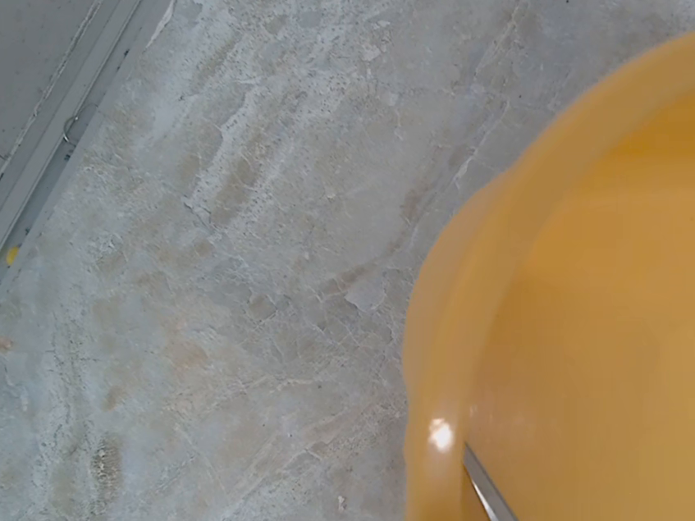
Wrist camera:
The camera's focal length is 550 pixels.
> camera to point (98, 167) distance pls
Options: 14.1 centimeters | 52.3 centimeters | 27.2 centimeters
27.2 centimeters
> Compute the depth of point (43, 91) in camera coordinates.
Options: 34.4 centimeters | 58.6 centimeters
34.4 centimeters
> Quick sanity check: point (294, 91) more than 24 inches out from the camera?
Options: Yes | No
No
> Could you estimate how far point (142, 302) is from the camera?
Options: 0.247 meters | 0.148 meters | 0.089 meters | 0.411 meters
0.247 meters
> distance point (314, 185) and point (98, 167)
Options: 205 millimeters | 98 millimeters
98 millimeters
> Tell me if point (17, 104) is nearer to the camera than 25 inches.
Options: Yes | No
Yes
